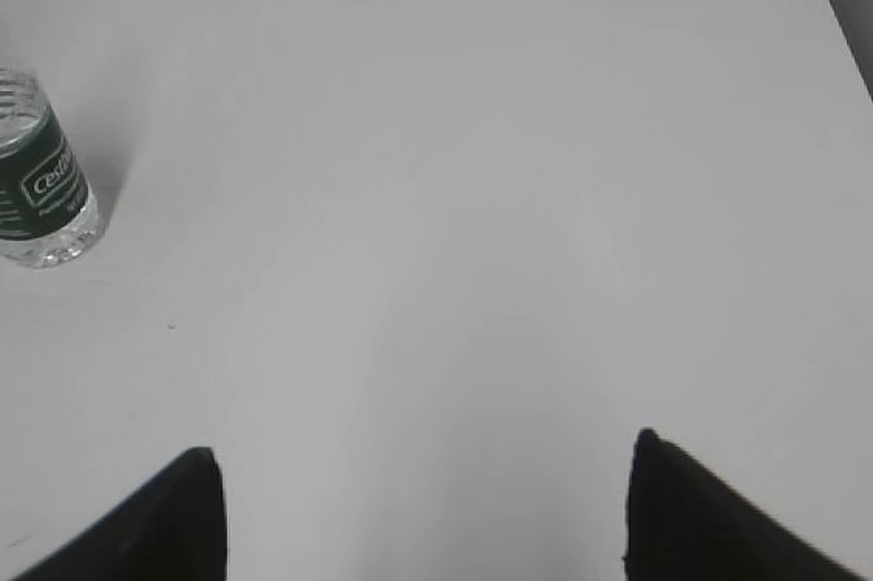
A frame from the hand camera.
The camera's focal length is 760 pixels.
Operator: If the robot kept only the left half of the image, would the bottle at (5, 153) still be visible?
Robot: yes
Operator: Relative to the bottle at (5, 153), does the gripper go away from or toward it when sliding slightly left in the camera's view?
Robot: toward
